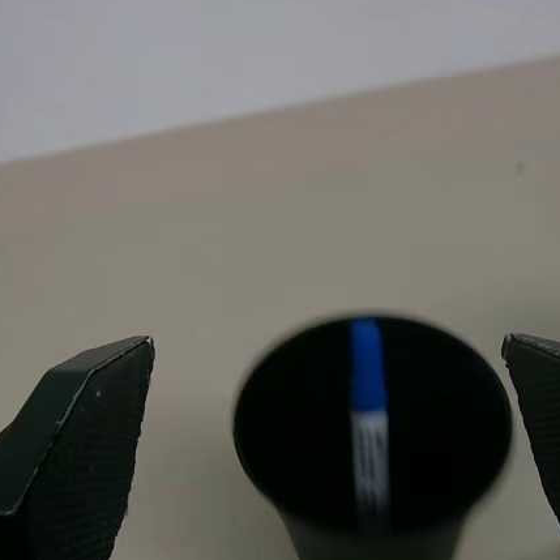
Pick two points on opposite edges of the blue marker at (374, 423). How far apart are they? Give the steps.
Physical size ≈ 1.2 cm
Edge pixels: (352, 425), (388, 423)
Size in the image = √((388 − 352)² + (425 − 423)²) = 36 px
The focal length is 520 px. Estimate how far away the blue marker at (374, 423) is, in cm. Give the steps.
Depth = focal length × physical size / size in the image = 520 × 1.2 / 36 = 17.3 cm
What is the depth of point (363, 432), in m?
0.17
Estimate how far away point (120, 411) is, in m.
0.09
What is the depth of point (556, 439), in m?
0.09
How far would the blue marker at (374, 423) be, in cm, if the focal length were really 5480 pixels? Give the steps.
Depth = focal length × physical size / size in the image = 5480 × 1.2 / 36 = 182.7 cm
